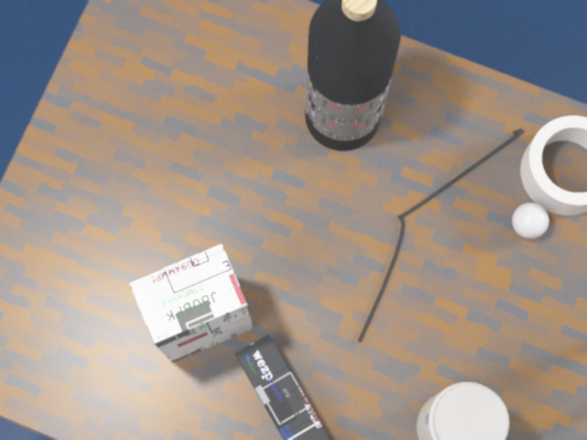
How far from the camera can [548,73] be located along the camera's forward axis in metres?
2.008

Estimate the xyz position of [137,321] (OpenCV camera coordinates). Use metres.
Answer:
(-0.173, 0.112, 1.200)

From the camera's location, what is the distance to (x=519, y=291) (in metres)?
1.210

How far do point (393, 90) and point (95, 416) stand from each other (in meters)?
0.500

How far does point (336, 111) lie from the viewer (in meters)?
1.121

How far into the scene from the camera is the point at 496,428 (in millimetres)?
1046

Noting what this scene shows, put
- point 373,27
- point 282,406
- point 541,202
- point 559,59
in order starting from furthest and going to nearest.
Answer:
point 559,59, point 541,202, point 282,406, point 373,27

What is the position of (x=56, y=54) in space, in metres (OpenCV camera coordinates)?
(-0.439, -0.307, 2.014)

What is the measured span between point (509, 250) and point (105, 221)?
1.498 feet

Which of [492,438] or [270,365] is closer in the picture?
[492,438]

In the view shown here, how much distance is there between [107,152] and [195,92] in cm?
12.4

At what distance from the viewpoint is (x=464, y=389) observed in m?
1.055

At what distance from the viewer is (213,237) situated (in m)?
1.223

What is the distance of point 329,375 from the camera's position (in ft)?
3.893

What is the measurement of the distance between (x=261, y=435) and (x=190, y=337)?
0.530 ft

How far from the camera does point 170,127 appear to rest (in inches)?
49.35

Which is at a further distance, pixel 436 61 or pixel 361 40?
pixel 436 61
